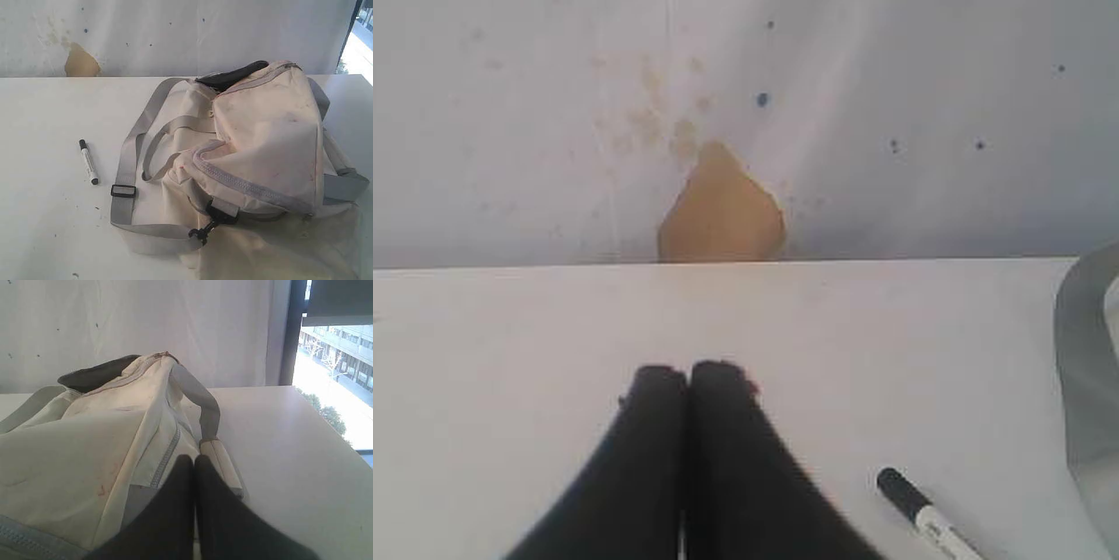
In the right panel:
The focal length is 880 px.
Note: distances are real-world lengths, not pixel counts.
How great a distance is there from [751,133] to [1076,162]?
283mm

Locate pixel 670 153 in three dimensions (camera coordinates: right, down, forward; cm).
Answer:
(-6.6, -11.0, 75.9)

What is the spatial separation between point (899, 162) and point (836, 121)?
6.8 cm

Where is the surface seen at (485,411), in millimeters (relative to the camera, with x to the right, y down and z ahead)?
(-160, 80, 543)

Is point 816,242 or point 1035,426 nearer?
point 1035,426

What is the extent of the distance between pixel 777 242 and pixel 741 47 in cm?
18.4

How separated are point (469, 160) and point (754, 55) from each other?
10.38 inches

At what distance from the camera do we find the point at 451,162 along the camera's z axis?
0.75m

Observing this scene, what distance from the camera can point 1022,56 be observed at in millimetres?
739

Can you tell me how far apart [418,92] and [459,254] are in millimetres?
154

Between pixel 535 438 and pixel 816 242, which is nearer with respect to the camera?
pixel 535 438

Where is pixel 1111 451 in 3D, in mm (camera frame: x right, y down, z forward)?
(191, 88, 498)

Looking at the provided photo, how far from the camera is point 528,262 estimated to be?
799 millimetres

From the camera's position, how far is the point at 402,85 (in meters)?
0.71

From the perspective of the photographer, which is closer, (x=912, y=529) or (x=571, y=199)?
(x=912, y=529)

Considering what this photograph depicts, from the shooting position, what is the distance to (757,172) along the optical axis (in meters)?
0.77

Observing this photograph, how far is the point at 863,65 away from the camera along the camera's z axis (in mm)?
734

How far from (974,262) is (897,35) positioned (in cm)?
19.9

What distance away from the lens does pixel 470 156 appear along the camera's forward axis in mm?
747

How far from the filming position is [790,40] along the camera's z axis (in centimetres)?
71.9

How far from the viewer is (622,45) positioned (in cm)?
71.0
